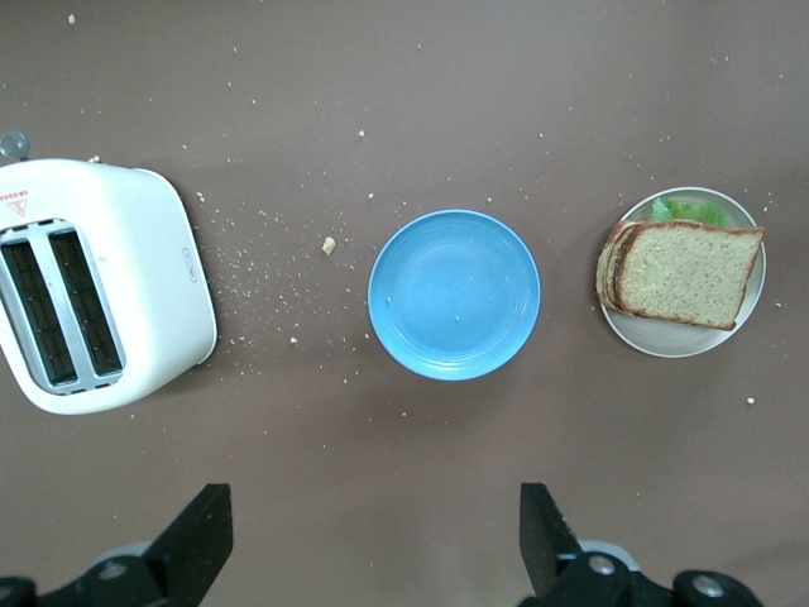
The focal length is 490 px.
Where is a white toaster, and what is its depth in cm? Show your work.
Location: (108, 312)
Edge pixels: (108, 166), (108, 409)
Size in the image = 409 − 166 = 243 px
True size ≈ 21.7 cm
Depth = focal length × true size ÷ size in the image = 490 × 21.7 ÷ 243 = 43.8 cm
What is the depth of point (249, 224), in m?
0.565
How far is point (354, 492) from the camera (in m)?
0.627
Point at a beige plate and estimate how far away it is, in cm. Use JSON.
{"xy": [659, 338], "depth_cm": 58.7}
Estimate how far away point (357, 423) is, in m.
0.610
